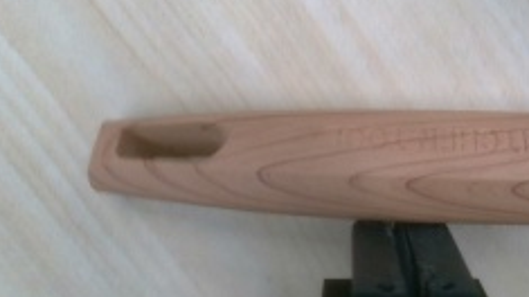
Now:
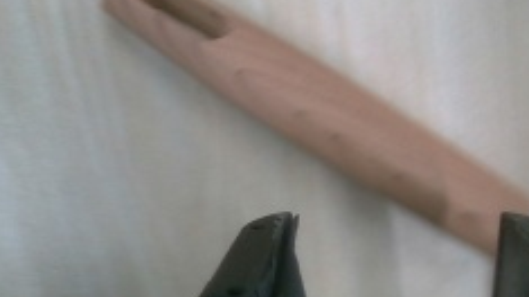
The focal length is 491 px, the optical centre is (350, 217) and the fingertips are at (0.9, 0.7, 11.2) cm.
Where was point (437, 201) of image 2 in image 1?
out of view
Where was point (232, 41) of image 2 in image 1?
[235, 144]
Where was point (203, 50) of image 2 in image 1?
[208, 172]
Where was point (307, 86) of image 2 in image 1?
[346, 144]
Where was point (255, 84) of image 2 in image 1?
[284, 175]
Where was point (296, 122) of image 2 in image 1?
[352, 191]
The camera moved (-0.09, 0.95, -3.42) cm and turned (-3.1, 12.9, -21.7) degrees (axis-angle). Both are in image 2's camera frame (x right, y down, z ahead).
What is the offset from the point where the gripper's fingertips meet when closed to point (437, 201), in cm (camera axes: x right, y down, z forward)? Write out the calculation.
In image 1: out of view, so can't triangulate
Estimated depth ≈ 14.0 cm
Right of the camera = (x - centre x) × depth / focal length = (437 - 350) × 14.0 / 491 = 2.5 cm
Down from the camera = (y - centre y) × depth / focal length = (201 - 217) × 14.0 / 491 = -0.5 cm
From the fingertips = (right, down, depth) - fingertips = (2.5, -0.5, 14.0) - (0.9, 0.7, 11.2) = (1.6, -1.2, 2.8) cm
Is that point where the fingertips would close? no
